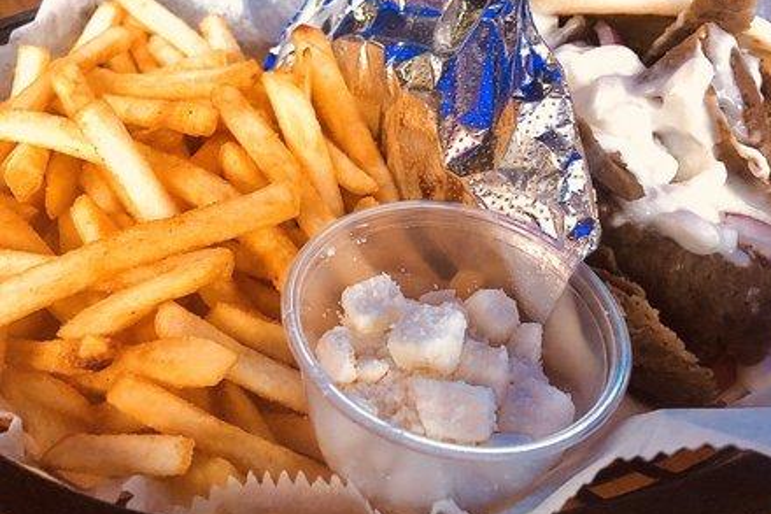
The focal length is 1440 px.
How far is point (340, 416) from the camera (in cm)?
33.7
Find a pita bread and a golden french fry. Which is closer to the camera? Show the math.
Pita bread: pixel (757, 41), depth ≈ 43.1 cm
Golden french fry: pixel (205, 430), depth ≈ 34.9 cm
Compare the depths: 34.9 < 43.1
Closer: golden french fry
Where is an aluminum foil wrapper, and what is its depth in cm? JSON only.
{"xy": [493, 53], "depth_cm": 40.7}
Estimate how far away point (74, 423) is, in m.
0.360
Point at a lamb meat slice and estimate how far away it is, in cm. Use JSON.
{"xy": [705, 293], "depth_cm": 38.8}
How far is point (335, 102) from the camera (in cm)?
42.2
